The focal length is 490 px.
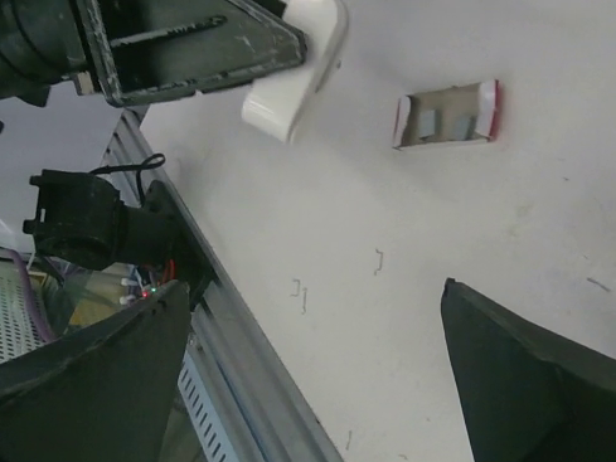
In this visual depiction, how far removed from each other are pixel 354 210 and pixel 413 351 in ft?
0.38

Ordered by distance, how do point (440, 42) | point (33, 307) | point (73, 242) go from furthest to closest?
point (33, 307) → point (73, 242) → point (440, 42)

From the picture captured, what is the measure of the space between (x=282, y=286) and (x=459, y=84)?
8.21 inches

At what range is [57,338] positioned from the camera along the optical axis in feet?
2.55

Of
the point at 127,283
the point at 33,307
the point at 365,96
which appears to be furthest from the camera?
the point at 33,307

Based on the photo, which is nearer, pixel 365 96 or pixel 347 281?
pixel 347 281

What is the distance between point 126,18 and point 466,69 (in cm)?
21.9

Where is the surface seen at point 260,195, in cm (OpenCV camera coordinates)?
(-4.5, -3.3, 46.4)

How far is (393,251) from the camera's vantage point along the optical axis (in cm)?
33.8

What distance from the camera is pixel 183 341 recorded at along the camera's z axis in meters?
0.14

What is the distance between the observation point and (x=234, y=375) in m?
0.44

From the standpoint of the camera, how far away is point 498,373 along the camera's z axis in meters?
0.10

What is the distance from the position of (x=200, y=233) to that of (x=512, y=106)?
0.34 m

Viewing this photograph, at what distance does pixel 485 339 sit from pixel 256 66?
138 millimetres

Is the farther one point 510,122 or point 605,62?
point 510,122

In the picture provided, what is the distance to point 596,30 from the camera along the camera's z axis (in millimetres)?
268

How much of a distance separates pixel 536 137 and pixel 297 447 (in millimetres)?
272

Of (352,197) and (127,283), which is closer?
(352,197)

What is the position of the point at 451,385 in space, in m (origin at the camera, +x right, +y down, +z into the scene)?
(0.085, 0.091, 0.286)

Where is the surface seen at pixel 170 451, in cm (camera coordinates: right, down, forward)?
(-13.7, 22.0, 48.8)

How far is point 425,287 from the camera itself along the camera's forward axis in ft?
1.03

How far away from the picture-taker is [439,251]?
1.022 feet

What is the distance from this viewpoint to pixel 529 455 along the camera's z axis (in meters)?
0.09
